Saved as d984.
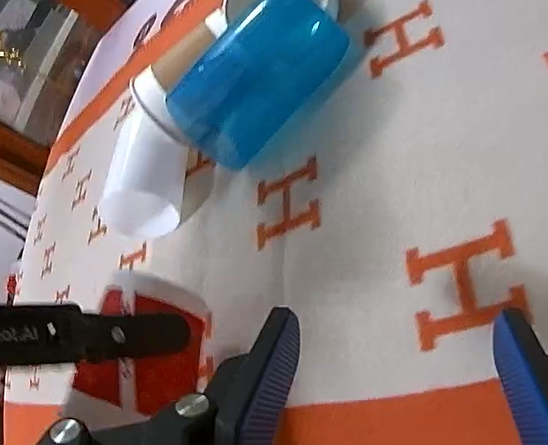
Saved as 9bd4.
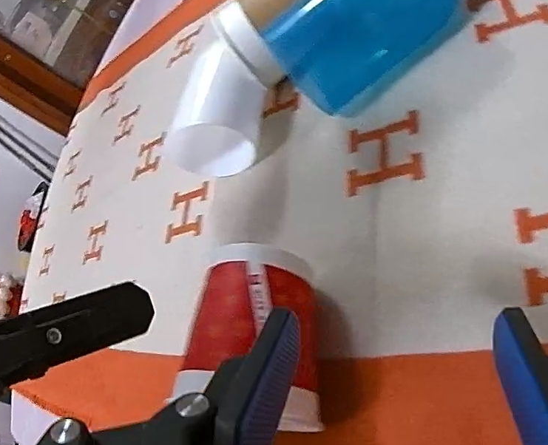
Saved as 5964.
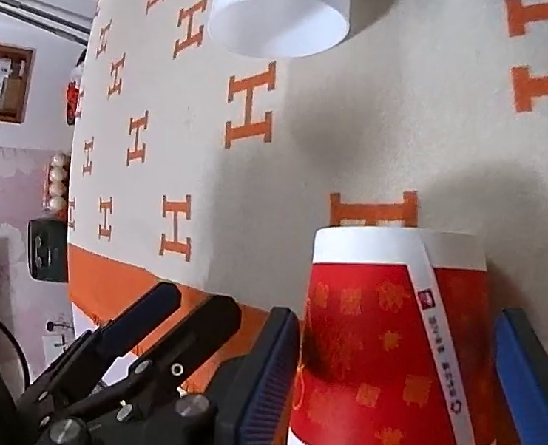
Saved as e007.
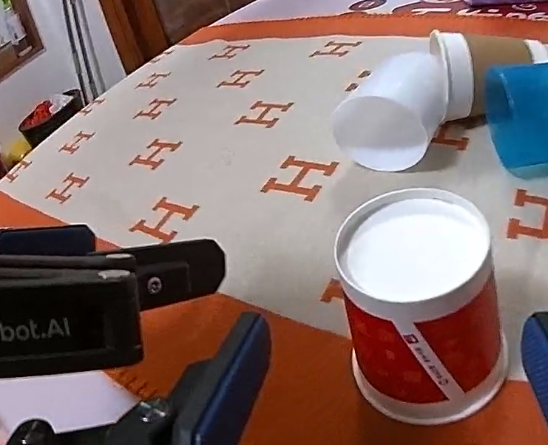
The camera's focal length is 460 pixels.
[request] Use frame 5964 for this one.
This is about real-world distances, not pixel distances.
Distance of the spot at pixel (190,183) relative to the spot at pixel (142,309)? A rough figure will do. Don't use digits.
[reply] Nine centimetres
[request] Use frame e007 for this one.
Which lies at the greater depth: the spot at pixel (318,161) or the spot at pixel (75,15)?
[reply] The spot at pixel (75,15)
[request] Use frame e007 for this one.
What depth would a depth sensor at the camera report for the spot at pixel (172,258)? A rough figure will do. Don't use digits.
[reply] Fourteen centimetres
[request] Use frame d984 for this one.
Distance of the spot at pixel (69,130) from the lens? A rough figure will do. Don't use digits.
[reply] Seventy-one centimetres
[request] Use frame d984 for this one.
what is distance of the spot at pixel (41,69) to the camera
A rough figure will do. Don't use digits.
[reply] One hundred thirty-one centimetres
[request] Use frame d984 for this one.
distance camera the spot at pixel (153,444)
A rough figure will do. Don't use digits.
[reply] Seven centimetres
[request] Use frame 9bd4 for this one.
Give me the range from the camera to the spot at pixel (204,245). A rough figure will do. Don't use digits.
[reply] Thirty-one centimetres
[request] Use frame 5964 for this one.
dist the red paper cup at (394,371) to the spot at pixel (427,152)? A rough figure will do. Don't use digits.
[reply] Nine centimetres
